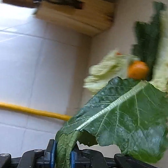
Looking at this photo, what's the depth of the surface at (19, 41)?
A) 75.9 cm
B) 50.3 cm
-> B)
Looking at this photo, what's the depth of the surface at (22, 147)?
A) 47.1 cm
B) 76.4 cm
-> A)
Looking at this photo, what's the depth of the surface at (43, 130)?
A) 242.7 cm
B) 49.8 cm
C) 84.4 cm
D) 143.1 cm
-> B)
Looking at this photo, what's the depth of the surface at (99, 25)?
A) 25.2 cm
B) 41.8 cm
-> B)
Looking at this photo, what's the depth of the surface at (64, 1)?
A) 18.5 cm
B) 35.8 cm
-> B)
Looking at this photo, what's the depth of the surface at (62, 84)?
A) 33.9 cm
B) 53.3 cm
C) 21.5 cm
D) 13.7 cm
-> B)
